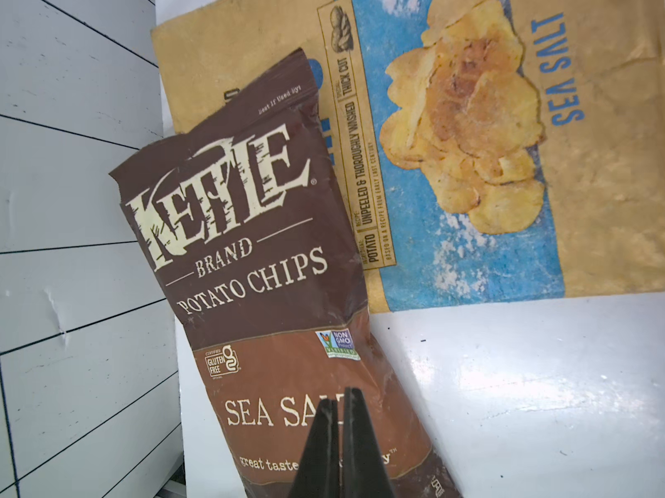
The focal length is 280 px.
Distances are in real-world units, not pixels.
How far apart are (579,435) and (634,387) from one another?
3.8 centimetres

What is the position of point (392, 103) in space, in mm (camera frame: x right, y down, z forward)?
(33, -75, 156)

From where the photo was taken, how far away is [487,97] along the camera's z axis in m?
0.143

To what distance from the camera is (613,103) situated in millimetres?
129

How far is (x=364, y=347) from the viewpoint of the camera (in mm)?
161

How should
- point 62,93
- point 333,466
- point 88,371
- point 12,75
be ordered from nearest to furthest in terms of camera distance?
1. point 333,466
2. point 12,75
3. point 62,93
4. point 88,371

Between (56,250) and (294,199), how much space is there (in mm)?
222

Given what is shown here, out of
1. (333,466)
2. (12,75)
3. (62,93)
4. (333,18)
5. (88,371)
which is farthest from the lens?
(88,371)

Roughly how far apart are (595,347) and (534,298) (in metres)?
0.053

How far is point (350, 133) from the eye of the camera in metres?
0.164

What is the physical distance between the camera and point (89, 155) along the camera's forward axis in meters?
0.245

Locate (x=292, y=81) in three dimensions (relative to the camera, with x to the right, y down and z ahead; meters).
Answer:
(-0.022, -0.084, 0.151)

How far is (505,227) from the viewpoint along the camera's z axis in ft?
0.469

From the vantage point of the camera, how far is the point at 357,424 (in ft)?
0.230

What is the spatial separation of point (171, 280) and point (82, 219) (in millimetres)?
129

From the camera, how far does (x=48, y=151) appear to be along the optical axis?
220 mm

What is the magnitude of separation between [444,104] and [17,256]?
30.9 centimetres

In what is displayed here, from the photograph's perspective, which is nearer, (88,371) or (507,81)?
(507,81)

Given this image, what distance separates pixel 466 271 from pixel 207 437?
10.12 inches

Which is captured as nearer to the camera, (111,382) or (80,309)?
(80,309)

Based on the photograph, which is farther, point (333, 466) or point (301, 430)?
point (301, 430)

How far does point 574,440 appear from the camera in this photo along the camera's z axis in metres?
0.164

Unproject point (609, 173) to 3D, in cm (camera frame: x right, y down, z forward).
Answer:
(12.5, -3.2, 13.0)
